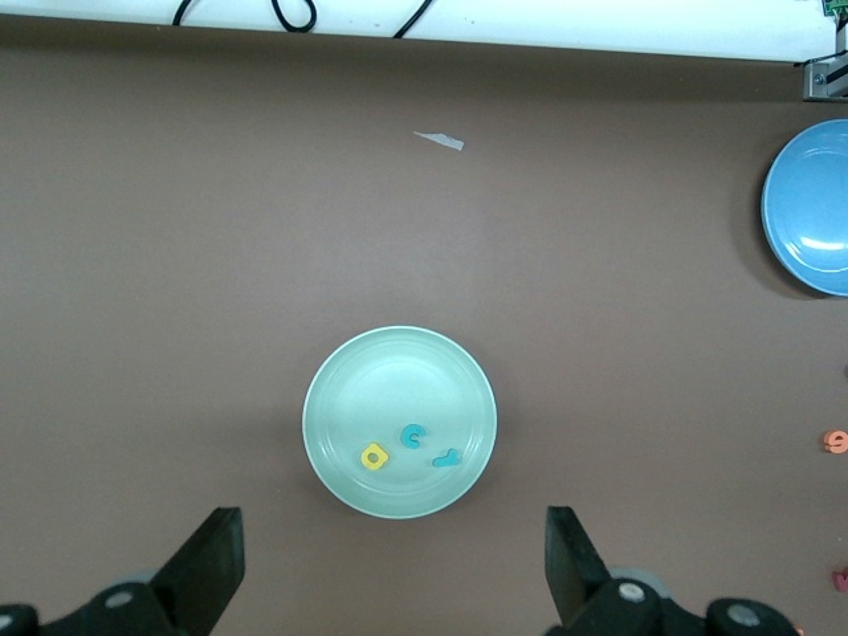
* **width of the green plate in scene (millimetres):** 198
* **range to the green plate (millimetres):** 545
